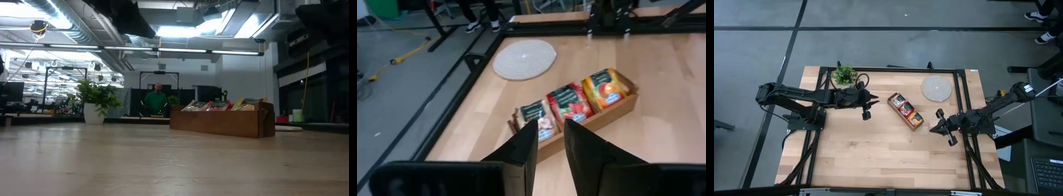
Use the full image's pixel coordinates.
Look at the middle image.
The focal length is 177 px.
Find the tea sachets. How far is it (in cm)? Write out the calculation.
Location: (572, 101)
Edges: (553, 112), (585, 98)
Size in the image = sqrt((585 - 553)**2 + (112 - 98)**2) = 35 px
Real size ~ 6.9 cm
Depth = focal length * real size / size in the image = 177 * 6.9 / 35 = 34.9 cm
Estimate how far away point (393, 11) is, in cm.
339.8
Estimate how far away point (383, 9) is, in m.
3.343
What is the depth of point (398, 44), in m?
2.973
